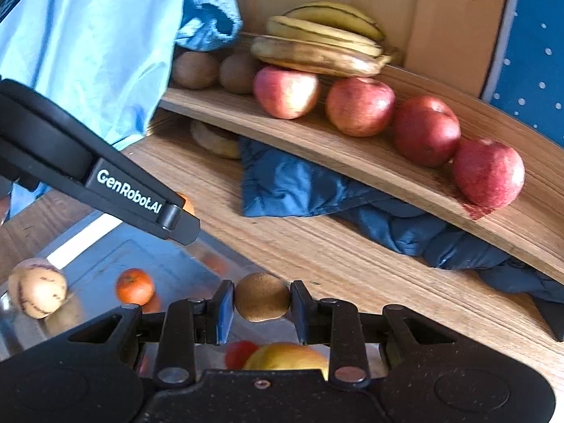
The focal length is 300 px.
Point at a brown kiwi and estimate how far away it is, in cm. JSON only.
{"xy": [262, 297], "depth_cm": 12.8}
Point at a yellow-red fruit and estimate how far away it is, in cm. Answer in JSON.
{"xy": [287, 355], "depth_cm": 14.2}
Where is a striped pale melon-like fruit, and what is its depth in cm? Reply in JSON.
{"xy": [38, 287], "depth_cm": 17.1}
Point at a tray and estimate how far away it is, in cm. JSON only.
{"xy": [106, 249], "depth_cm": 24.6}
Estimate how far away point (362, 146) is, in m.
0.27
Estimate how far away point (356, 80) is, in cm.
24.6
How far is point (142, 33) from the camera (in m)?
0.28
